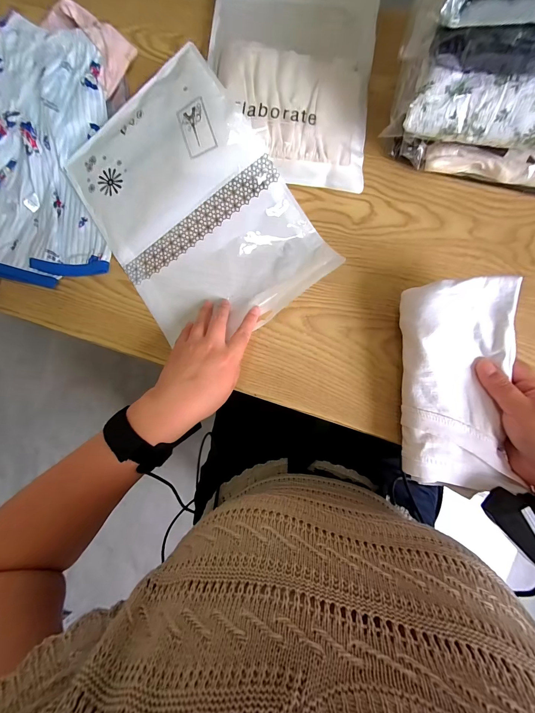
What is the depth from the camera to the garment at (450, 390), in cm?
28.4
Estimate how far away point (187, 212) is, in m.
0.333
